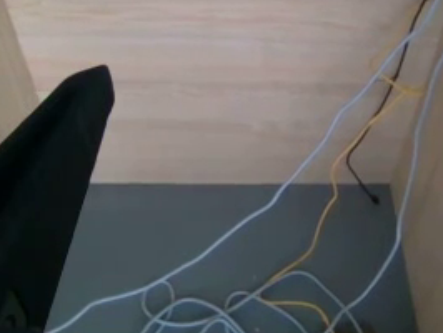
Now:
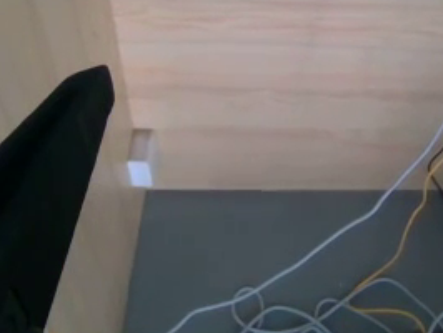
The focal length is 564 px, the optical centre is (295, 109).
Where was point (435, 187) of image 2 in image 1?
[355, 180]
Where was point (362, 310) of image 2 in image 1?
[272, 302]
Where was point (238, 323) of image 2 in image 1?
[146, 315]
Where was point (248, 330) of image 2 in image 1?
[155, 322]
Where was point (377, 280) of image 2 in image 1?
[291, 273]
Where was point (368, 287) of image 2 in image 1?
[282, 279]
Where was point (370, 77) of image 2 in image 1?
[274, 69]
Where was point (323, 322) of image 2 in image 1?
[232, 314]
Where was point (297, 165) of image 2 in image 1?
[216, 158]
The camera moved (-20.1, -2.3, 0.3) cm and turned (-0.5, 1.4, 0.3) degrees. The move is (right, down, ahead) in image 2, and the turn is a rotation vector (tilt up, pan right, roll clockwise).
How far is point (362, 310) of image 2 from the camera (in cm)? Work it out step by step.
Match in image 1: (272, 302)
Lens distortion: small
Corrected for the turn = (272, 302) rotated by (0.5, -1.4, -0.3) degrees = (259, 297)
Disparity in x = 259 - 362 = -103 px
Pixels from centre = 259 - 295 = -36 px
Depth = (focal length × move right - pixels from centre × move ahead) / disparity = (564 × (-20.1) - (-36) × 0.3) / (-103) = (-11336.4 - (-10.8)) / (-103) = -11325.6 / (-103) = 110.0 cm
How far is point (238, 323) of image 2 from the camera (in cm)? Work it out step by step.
Match in image 1: (146, 315)
Lens distortion: small
Corrected for the turn = (146, 315) rotated by (0.5, -1.4, -0.3) degrees = (133, 312)
Disparity in x = 133 - 238 = -105 px
Pixels from centre = 133 - 295 = -162 px
Depth = (focal length × move right - pixels from centre × move ahead) / disparity = (564 × (-20.1) - (-162) × 0.3) / (-105) = (-11336.4 - (-48.6)) / (-105) = -11287.8 / (-105) = 107.5 cm
